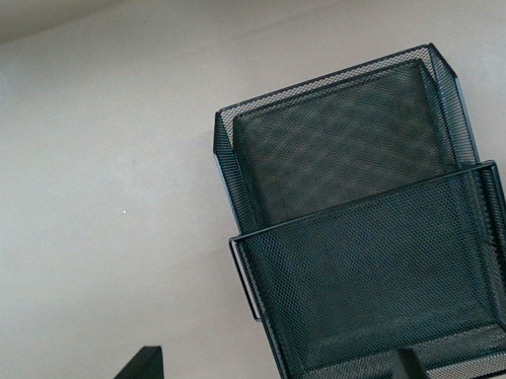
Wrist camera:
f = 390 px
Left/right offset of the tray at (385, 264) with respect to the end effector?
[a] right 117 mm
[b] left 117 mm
[a]
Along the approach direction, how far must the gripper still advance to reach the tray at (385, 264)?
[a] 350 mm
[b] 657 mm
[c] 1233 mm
[a]
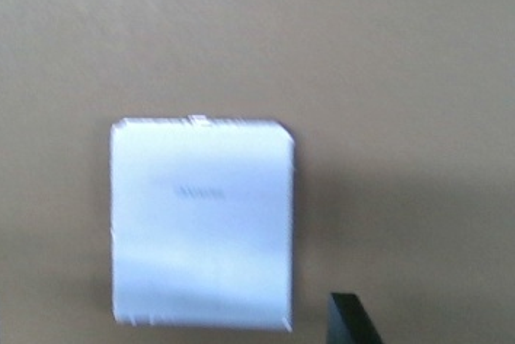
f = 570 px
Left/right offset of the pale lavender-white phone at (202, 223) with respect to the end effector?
Right 11 mm.
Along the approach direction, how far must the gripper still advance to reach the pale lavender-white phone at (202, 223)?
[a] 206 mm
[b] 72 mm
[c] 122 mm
[b]
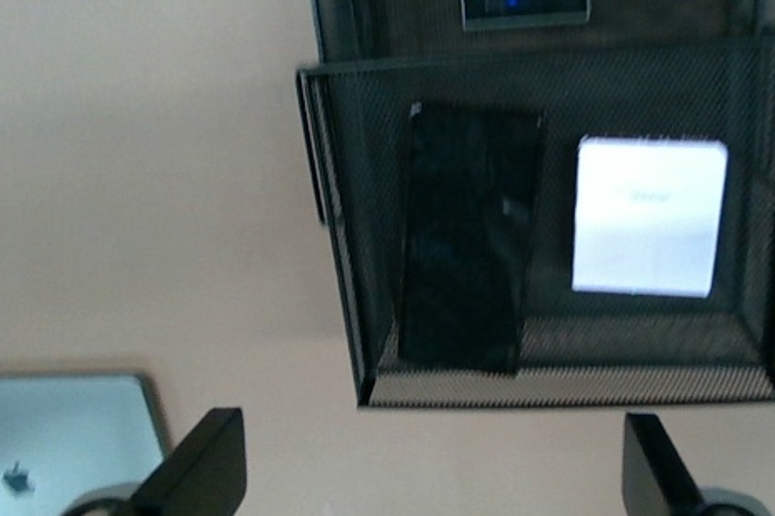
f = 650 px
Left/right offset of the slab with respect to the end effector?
Right 5 mm.
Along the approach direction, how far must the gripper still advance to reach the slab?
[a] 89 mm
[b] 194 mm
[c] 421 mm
[b]
